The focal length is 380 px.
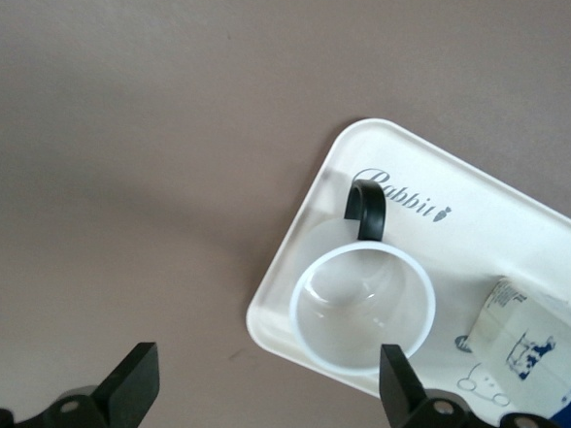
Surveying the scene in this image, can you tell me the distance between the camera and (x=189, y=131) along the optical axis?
0.982 feet

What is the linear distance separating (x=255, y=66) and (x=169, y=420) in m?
0.34

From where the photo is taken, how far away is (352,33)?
28.3 cm

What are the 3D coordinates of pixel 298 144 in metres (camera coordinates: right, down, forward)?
(0.011, -0.056, 0.302)

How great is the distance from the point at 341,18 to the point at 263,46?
0.06 meters

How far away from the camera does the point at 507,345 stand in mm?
284

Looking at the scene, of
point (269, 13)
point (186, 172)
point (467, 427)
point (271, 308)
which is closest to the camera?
point (467, 427)

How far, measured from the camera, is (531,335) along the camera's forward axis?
26.3cm

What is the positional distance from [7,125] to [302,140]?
23.2 cm

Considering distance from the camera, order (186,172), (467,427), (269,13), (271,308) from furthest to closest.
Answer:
(271,308) → (186,172) → (269,13) → (467,427)

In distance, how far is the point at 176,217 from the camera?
1.036 feet

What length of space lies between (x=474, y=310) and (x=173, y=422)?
0.31 meters

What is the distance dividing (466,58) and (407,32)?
51 mm

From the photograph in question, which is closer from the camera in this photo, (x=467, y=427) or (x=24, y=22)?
(x=467, y=427)

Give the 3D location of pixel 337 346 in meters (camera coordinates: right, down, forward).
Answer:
(0.038, 0.098, 0.274)

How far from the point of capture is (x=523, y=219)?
1.025ft

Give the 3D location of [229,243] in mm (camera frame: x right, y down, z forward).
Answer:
(-47, 25, 321)

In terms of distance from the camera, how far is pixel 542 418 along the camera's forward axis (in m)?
0.09

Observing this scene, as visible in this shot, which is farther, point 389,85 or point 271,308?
point 271,308

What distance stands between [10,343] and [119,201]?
17.5cm

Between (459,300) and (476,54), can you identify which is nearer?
(476,54)

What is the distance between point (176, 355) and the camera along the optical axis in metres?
0.35

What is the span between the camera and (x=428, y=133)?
300mm
